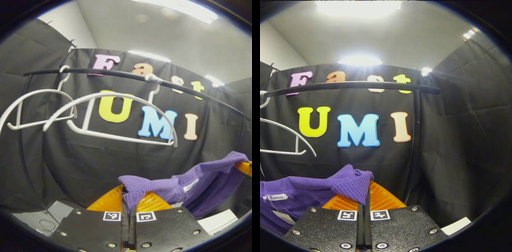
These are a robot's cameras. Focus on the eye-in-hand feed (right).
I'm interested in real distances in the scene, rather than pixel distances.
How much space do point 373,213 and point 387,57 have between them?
3.051 m

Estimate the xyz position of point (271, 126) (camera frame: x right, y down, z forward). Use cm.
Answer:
(-108.2, -1.3, 64.8)

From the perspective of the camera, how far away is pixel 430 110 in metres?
0.970

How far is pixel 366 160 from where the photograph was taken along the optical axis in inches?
33.96

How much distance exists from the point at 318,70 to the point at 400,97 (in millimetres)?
921

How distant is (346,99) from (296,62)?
89.04 inches

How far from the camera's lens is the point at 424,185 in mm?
832

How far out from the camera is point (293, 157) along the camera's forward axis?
0.665 m

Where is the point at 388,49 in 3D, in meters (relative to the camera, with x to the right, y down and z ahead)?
(0.175, -1.985, 2.018)

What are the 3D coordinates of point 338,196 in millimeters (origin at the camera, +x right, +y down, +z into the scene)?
(-43, 82, 85)

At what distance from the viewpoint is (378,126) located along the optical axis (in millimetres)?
940

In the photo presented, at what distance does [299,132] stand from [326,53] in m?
2.415

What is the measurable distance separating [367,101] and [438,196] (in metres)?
1.062

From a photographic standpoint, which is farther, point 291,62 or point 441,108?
point 291,62

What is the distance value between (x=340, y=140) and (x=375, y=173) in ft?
1.395

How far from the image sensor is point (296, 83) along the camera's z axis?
799 mm

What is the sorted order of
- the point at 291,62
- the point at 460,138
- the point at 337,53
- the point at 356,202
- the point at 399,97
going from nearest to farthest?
the point at 356,202
the point at 460,138
the point at 399,97
the point at 291,62
the point at 337,53

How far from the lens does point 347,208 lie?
0.221 feet

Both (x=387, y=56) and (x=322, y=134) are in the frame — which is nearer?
(x=322, y=134)

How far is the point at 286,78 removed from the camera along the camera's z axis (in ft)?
2.532

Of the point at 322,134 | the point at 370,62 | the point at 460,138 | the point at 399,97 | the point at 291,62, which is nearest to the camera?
the point at 460,138

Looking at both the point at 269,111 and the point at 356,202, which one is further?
the point at 269,111

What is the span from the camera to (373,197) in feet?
0.297
